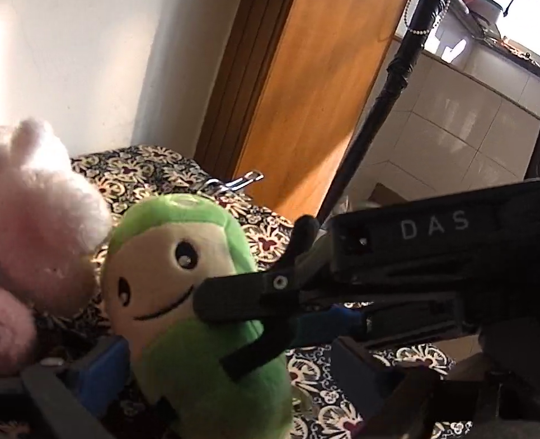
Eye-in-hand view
distance from camera to the surface at [419, 67] (m): 1.5
depth gap the surface at [525, 46] vs the surface at [369, 320] (m): 1.1
Distance (the surface at [525, 46], the surface at [369, 320]) (m): 1.6
depth separation the surface at [474, 40] to the surface at [375, 145] (m): 0.3
